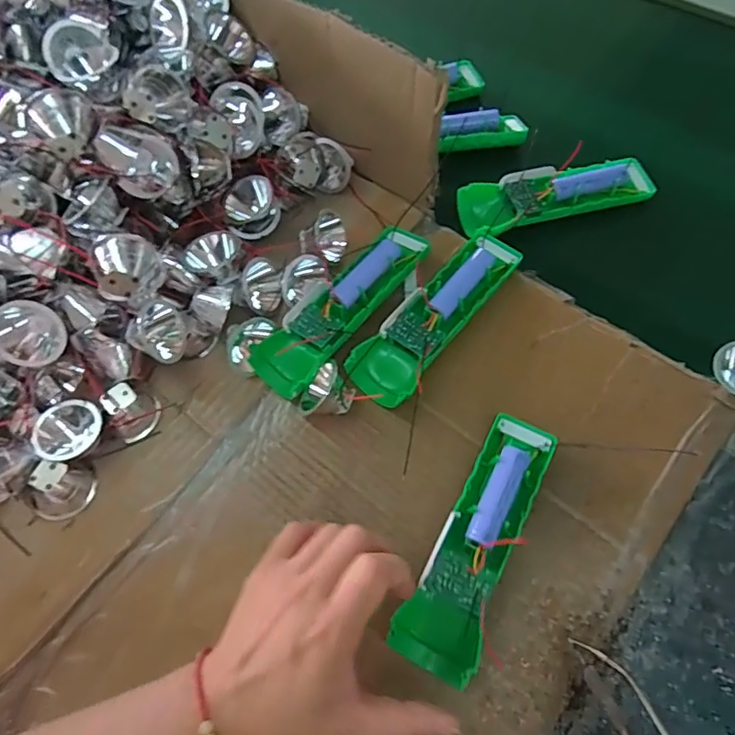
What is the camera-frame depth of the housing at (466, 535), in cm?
32.6
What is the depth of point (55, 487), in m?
0.35
